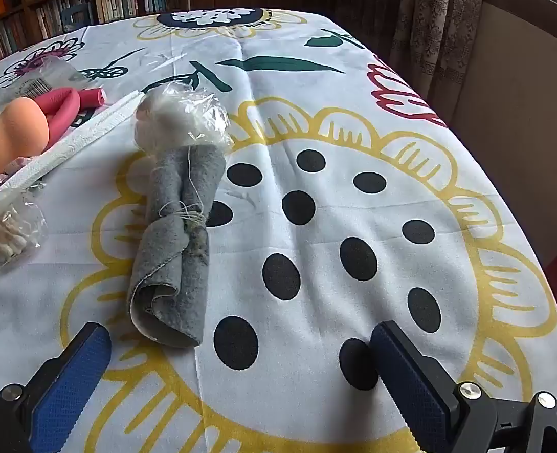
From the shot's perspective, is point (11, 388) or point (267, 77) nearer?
point (11, 388)

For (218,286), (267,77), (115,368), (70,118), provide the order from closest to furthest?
(115,368) < (218,286) < (70,118) < (267,77)

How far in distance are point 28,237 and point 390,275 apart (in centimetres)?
16.8

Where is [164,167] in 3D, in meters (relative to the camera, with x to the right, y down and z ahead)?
(-0.049, -0.026, 0.129)

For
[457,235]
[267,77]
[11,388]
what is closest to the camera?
[11,388]

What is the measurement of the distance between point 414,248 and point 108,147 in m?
0.18

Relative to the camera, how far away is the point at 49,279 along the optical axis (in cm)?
11.3

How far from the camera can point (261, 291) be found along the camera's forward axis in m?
0.12

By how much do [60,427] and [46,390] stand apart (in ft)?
0.04

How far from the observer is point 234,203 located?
5.86 inches

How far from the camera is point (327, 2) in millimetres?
1439

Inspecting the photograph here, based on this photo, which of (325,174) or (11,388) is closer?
(11,388)

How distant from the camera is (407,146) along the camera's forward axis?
0.19 m

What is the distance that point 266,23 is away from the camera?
366mm

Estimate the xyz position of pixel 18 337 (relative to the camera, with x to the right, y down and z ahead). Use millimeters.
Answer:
(-109, 47, 93)

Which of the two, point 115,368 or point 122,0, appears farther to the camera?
point 122,0

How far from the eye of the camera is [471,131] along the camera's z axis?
1006 mm

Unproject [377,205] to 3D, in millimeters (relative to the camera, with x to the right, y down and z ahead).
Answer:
(51, -11, 156)

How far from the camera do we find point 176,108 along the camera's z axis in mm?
137

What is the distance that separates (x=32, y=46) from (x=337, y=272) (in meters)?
0.60

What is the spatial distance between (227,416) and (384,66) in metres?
0.33

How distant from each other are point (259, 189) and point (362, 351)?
9.0 cm

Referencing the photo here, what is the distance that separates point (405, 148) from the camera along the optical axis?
0.19 m
